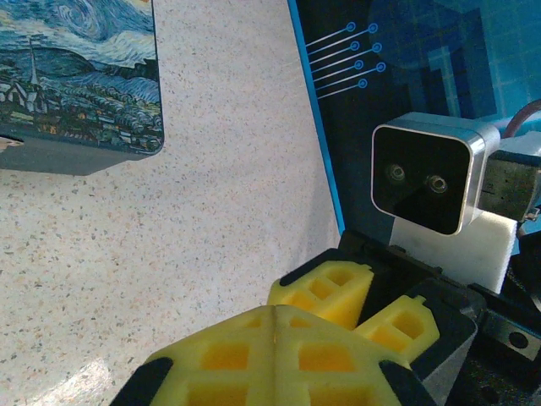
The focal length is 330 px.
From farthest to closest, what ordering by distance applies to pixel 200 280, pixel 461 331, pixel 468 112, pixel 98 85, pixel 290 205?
pixel 468 112 → pixel 290 205 → pixel 200 280 → pixel 98 85 → pixel 461 331

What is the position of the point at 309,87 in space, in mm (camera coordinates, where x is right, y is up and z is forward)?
(80, 233, 665)

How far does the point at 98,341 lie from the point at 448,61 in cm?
64.4

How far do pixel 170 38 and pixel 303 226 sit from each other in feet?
1.058

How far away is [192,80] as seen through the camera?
13.88 inches

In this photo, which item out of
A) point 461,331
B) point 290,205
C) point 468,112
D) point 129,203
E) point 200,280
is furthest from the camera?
point 468,112

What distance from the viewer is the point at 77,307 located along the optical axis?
8.63 inches

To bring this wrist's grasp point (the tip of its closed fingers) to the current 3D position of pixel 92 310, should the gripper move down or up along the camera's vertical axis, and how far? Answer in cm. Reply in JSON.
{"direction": "down", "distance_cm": 4.1}

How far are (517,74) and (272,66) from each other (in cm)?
39.4

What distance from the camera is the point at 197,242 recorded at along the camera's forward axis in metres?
0.324

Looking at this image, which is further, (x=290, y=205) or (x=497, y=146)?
(x=290, y=205)

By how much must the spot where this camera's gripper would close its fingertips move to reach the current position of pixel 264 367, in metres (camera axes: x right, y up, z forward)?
(-0.002, 0.004, -0.033)

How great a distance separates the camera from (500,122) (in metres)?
0.544

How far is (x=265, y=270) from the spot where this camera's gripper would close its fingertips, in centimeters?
32.8

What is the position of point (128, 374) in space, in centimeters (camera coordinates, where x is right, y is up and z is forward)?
(-10.6, -12.7, 24.2)

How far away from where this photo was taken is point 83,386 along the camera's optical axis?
0.703ft

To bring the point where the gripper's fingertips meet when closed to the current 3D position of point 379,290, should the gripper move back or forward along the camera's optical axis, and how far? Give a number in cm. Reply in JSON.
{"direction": "forward", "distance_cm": 5.2}

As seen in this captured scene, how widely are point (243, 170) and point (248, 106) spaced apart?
3.75 inches

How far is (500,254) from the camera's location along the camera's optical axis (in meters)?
0.136

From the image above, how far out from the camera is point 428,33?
0.572 metres

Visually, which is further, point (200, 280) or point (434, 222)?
point (200, 280)

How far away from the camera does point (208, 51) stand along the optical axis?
0.385m

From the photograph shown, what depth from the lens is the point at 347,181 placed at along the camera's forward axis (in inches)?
27.29

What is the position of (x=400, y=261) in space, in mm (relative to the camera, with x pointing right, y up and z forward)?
(59, -27, 150)

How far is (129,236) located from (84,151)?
103 millimetres

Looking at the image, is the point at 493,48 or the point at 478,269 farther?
the point at 493,48

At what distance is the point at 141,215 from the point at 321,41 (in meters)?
0.561
